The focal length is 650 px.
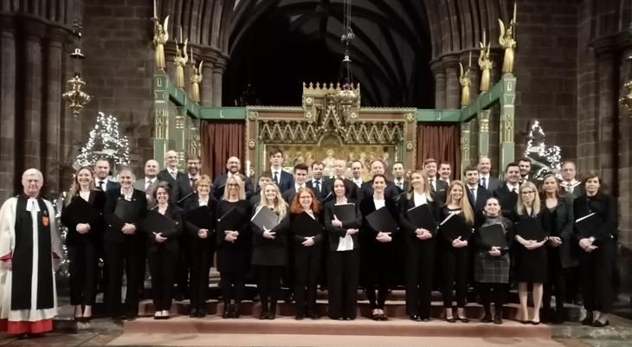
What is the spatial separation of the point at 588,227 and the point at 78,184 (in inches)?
203

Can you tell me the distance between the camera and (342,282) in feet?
21.2

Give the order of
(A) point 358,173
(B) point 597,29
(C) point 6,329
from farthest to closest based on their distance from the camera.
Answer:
(B) point 597,29 > (A) point 358,173 > (C) point 6,329

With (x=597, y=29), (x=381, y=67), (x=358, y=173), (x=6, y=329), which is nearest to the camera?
(x=6, y=329)

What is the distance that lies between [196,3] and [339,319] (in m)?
8.88

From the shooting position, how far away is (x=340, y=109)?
11805mm

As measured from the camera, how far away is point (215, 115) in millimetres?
11852

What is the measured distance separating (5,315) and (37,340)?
375 mm

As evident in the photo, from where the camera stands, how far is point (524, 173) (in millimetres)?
7238

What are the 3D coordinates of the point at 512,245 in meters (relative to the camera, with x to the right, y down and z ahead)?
(1.98, 0.72, 6.52)

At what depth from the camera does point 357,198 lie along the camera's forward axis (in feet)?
22.4

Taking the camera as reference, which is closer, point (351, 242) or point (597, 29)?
point (351, 242)

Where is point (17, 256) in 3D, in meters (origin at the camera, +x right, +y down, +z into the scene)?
(-2.71, 0.76, 5.88)

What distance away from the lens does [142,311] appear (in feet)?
22.6

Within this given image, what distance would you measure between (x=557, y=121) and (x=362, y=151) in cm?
379

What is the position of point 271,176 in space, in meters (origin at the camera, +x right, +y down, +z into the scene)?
(-0.51, 0.04, 7.40)

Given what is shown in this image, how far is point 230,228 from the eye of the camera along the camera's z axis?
20.9ft

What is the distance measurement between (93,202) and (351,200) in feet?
8.48

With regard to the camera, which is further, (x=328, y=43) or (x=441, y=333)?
(x=328, y=43)

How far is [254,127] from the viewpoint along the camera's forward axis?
11789 millimetres

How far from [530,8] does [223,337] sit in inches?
367

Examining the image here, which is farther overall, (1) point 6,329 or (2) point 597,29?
(2) point 597,29

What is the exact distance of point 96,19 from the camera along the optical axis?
12406 mm
